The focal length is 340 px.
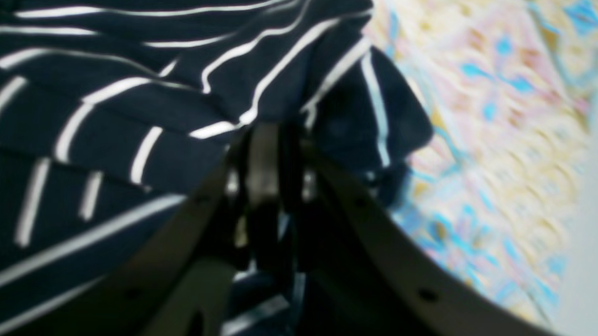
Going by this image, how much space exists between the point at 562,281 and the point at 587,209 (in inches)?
2.26

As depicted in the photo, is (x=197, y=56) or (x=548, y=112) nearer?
(x=197, y=56)

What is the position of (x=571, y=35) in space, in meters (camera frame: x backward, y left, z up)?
(-0.269, -0.205, 0.100)

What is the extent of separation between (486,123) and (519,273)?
0.108 metres

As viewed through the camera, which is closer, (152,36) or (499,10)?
(152,36)

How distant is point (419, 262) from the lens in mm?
64

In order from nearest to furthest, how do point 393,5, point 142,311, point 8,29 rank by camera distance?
point 142,311, point 8,29, point 393,5

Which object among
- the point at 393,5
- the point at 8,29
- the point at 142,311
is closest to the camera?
the point at 142,311

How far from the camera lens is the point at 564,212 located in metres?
0.263

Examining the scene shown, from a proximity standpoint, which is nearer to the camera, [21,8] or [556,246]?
[21,8]

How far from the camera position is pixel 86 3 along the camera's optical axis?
16.7cm

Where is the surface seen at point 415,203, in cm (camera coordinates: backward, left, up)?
(-23.0, -7.6, -2.3)

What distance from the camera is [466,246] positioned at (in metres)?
0.240

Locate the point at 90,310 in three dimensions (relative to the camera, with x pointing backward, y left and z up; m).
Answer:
(-0.051, 0.033, -0.022)

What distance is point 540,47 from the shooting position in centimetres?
26.0

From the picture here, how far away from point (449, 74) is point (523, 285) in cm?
15.8

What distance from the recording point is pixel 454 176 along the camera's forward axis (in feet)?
0.782

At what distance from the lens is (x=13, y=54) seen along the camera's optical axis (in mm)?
154

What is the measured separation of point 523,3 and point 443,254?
19.1cm

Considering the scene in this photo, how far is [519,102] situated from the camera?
0.833 feet

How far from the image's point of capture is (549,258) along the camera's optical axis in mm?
258

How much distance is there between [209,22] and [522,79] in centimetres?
22.1

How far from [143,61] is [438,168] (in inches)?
7.55
